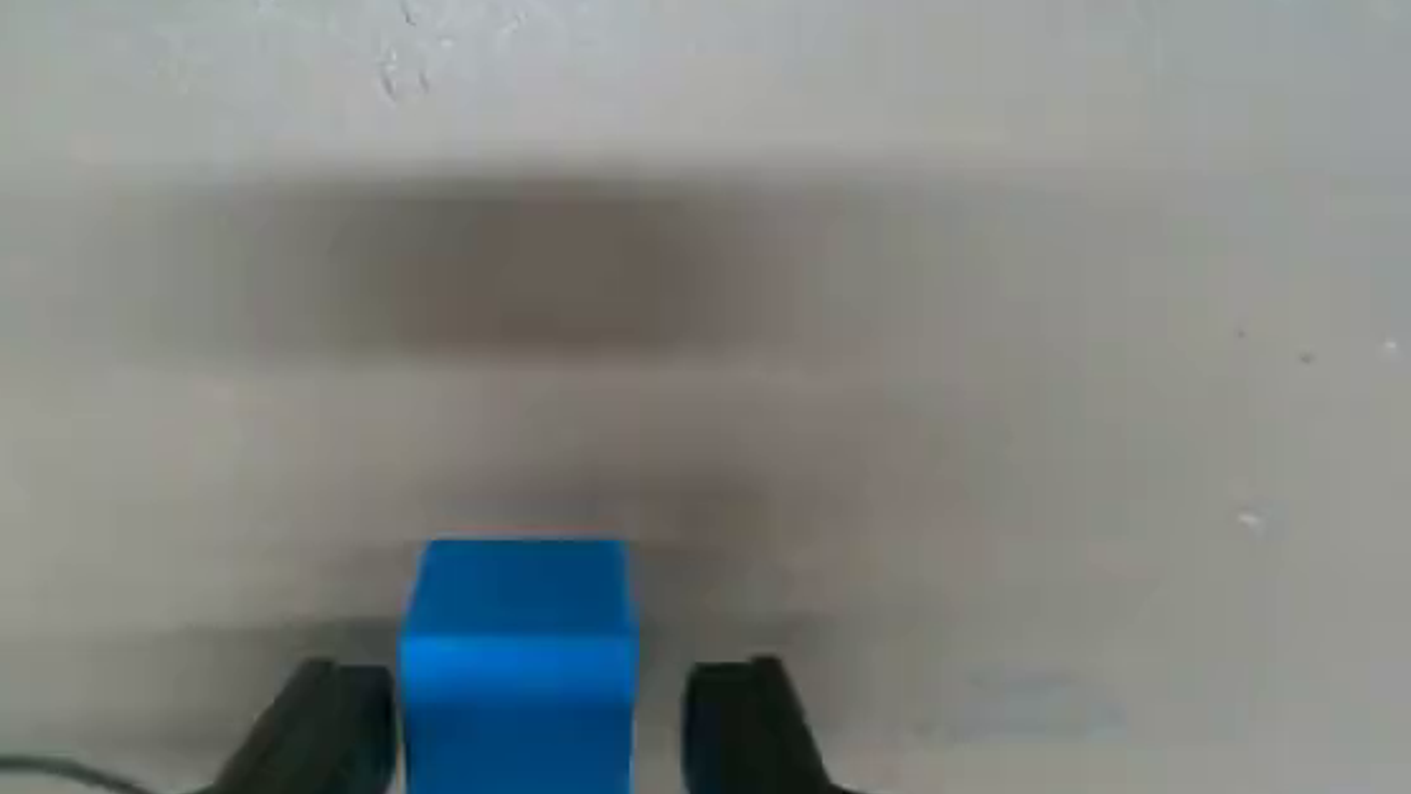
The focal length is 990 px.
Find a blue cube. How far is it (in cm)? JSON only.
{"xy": [516, 681], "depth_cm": 14.0}
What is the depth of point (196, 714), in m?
0.179
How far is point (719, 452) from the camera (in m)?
0.170
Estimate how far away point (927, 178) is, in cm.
15.8
